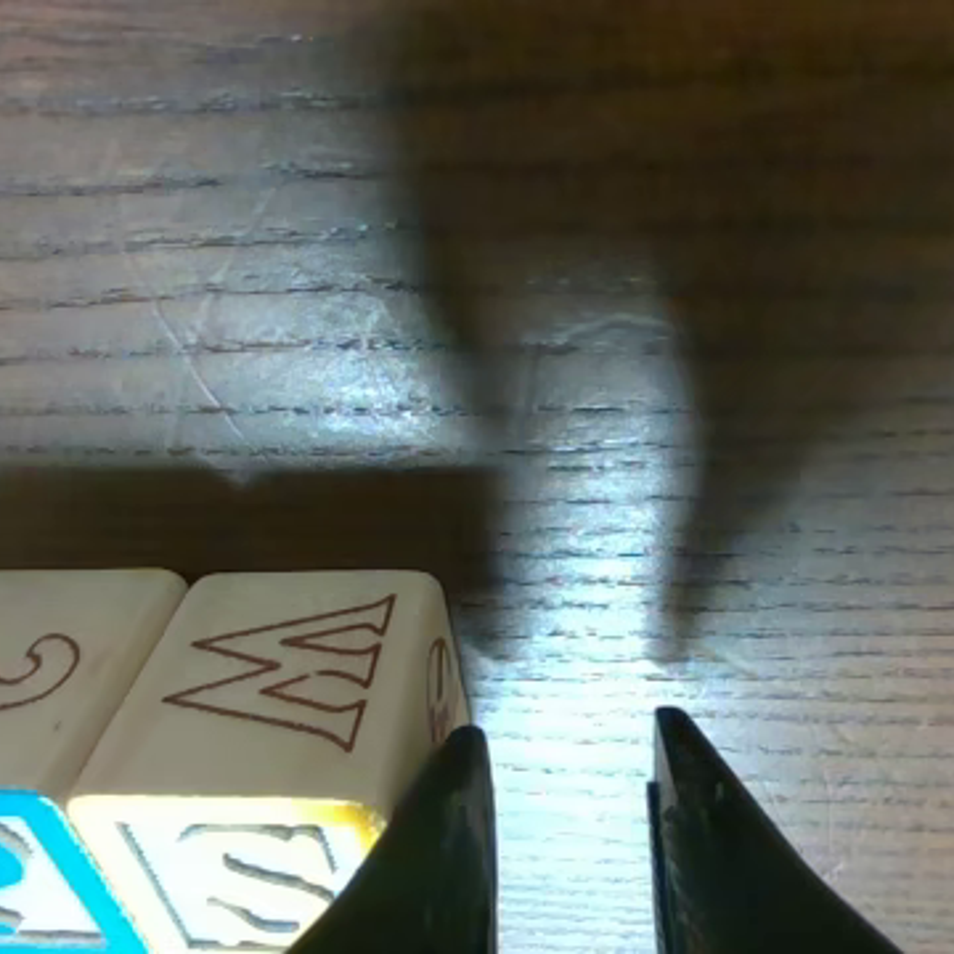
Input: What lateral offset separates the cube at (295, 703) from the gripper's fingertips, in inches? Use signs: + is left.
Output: 0.9
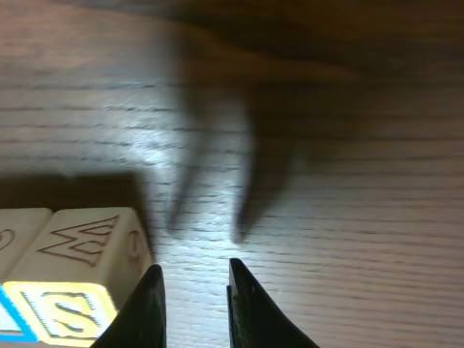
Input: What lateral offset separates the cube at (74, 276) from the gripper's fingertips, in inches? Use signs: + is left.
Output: 1.1
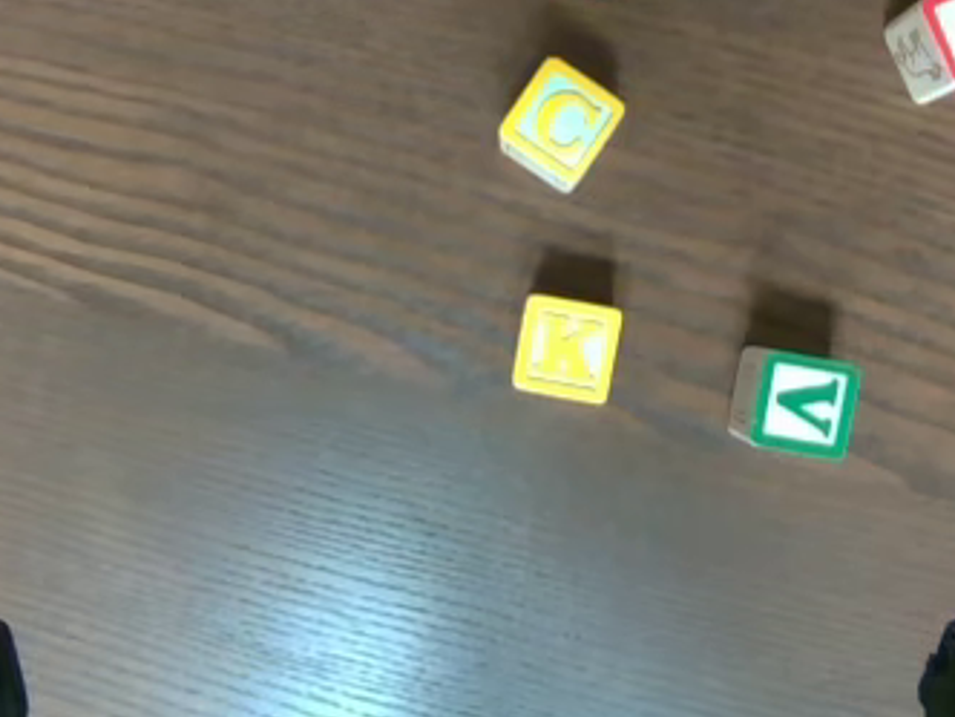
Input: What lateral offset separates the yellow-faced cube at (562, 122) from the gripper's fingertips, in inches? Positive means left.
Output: -1.2
